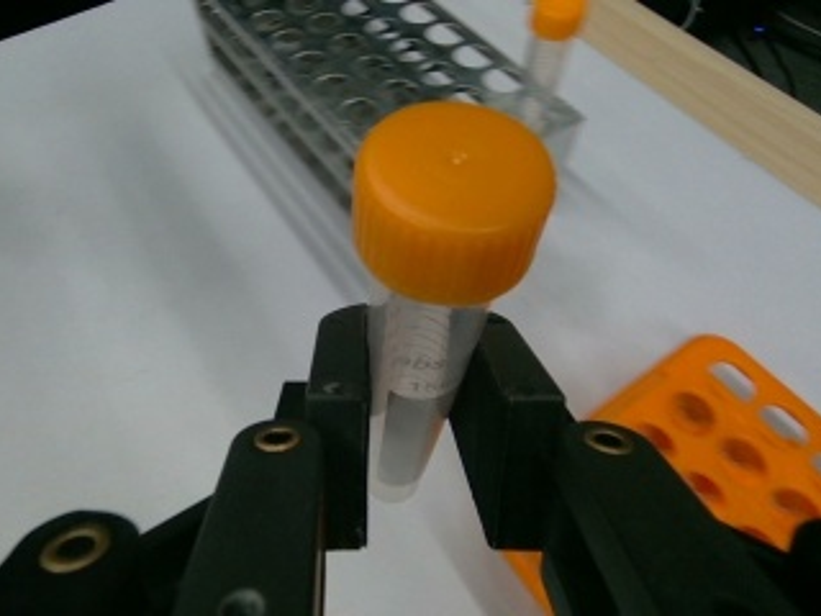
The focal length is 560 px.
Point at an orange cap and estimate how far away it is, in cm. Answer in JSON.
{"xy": [455, 168], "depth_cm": 5.4}
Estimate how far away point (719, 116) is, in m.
0.386
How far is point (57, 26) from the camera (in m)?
0.440
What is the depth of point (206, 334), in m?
0.296
